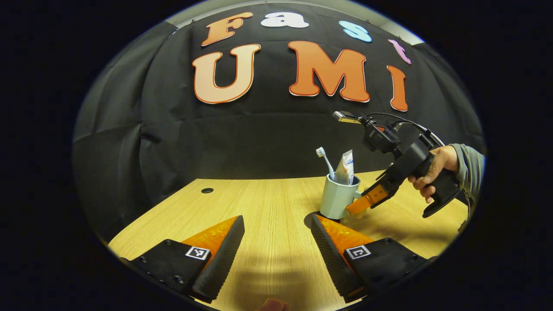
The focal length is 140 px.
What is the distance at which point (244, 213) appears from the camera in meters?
0.377

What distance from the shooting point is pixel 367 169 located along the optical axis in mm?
629

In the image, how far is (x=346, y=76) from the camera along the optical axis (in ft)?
1.452

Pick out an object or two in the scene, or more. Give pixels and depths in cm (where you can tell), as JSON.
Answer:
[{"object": "pale blue-grey cup", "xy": [336, 199], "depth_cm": 28.2}, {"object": "dark round coaster", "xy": [308, 220]}, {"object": "desktop", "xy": [259, 202], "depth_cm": 44.1}, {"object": "white toothpaste tube", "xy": [347, 168], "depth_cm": 26.8}]

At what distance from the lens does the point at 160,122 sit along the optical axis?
473 millimetres

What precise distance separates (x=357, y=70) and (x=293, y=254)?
0.785 metres

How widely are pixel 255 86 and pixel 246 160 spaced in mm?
355

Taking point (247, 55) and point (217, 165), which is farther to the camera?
point (217, 165)

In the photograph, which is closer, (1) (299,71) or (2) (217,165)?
(1) (299,71)

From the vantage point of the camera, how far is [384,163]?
1.938 ft

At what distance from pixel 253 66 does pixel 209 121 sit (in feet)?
1.044

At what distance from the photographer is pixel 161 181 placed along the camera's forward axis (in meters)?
0.537

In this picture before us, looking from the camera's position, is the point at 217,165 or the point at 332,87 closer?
the point at 332,87

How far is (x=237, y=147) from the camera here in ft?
1.859

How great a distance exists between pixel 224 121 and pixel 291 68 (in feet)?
1.220

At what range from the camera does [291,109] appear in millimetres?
511

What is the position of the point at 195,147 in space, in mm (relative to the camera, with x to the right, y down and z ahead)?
(-377, -55, 559)

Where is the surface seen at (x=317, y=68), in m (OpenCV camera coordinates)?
(0.166, -0.414, 0.434)
